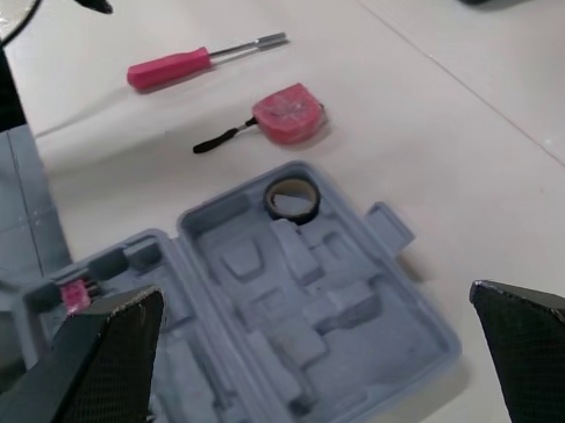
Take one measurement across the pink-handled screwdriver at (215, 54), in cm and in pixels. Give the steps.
Actual span ≈ 17.4 cm
Opposite edges: (128, 80), (284, 34)
Span in pixels = √((284 - 128)² + (80 - 34)²) = 163 px
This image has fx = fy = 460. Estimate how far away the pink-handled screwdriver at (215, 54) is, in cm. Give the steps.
Depth = focal length · actual span / span in pixels = 460 · 17.4 / 163 = 49.1 cm
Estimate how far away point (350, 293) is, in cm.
31.1
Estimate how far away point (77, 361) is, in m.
0.07
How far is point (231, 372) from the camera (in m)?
0.28
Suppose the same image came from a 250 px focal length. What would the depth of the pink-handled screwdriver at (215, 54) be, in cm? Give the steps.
Depth = focal length · actual span / span in pixels = 250 · 17.4 / 163 = 26.7 cm
